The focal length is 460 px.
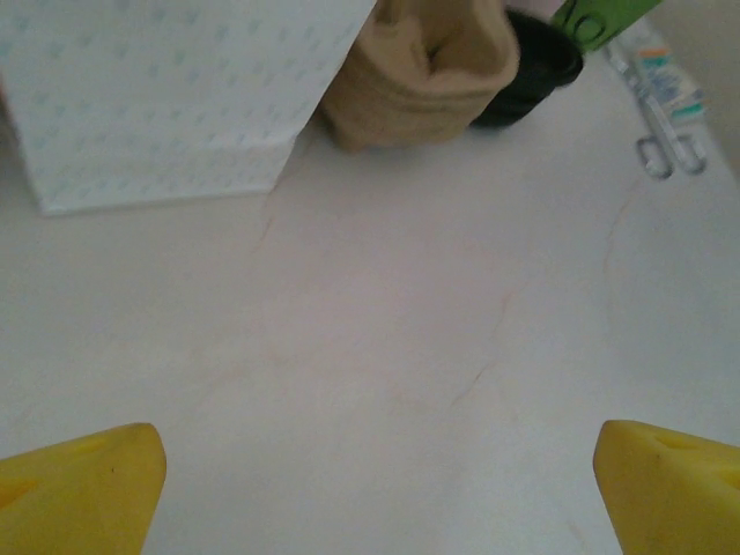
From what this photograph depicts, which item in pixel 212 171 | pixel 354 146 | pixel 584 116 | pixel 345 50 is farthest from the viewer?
pixel 584 116

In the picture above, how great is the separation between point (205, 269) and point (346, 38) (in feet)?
0.42

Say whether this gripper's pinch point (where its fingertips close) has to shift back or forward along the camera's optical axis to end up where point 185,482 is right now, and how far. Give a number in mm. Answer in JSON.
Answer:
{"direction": "forward", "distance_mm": 103}

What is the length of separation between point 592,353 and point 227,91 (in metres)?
0.29

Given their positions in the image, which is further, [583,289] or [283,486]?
[583,289]

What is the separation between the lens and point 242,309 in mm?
232

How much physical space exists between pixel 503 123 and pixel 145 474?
33.0 centimetres

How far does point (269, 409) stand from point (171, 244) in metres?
0.10

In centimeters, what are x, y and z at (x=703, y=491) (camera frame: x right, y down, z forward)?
(4.8, 3.1, 6.5)

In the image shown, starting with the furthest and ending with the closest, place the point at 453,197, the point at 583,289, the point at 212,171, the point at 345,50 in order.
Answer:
1. the point at 583,289
2. the point at 453,197
3. the point at 212,171
4. the point at 345,50

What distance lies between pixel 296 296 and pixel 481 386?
125 mm

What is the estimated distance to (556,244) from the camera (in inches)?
13.80

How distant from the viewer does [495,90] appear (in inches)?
9.53

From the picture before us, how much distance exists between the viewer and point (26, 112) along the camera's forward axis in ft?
0.51

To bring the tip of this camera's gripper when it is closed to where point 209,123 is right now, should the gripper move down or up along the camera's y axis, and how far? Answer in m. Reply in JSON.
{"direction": "up", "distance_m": 0.100}

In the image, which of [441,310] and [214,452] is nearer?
[214,452]

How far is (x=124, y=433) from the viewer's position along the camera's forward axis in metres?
0.09

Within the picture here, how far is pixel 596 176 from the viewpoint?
404mm

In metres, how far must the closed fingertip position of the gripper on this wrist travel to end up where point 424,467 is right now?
0.17

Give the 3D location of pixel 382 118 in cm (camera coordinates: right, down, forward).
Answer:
(0.6, -8.2, 23.6)

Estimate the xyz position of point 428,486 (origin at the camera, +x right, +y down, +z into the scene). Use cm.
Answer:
(3.1, 11.2, 24.2)

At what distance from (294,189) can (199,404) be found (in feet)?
0.43

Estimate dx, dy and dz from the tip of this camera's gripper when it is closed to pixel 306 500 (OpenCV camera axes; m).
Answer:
(-0.032, 0.071, 0.121)

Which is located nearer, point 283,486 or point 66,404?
point 66,404

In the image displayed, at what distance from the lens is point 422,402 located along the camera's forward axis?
0.843 ft

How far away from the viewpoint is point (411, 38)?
0.29 m

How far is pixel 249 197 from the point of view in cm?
25.6
